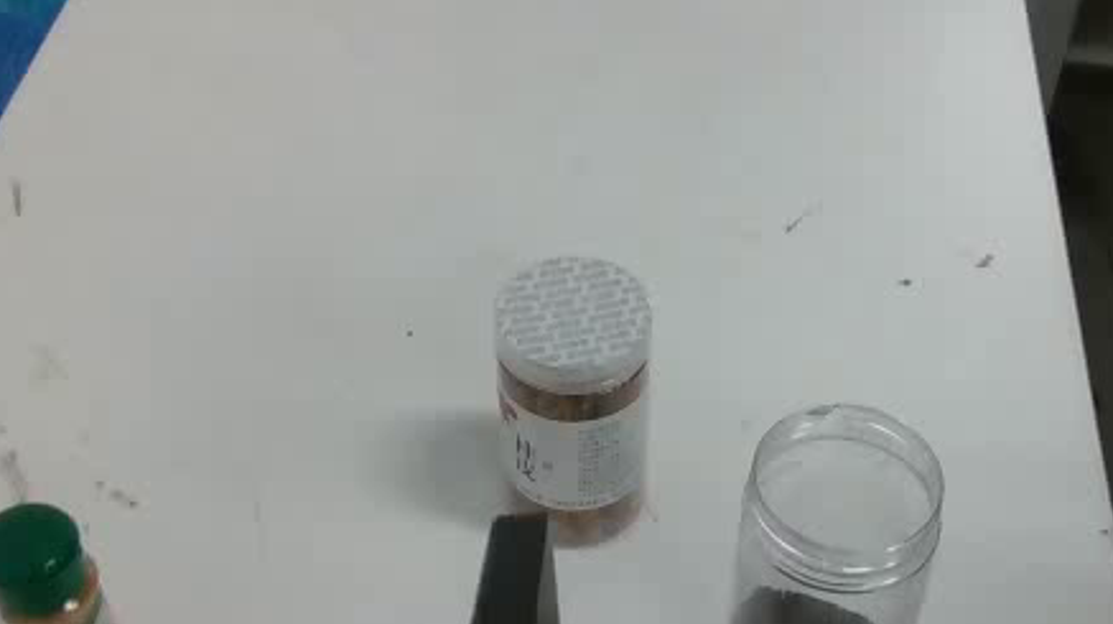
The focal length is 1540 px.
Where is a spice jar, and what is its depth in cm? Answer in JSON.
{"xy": [574, 314], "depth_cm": 61.1}
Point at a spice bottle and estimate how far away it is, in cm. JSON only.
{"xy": [31, 556], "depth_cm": 54.9}
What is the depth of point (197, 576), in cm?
66.3
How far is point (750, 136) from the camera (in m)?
0.879
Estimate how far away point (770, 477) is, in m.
0.484
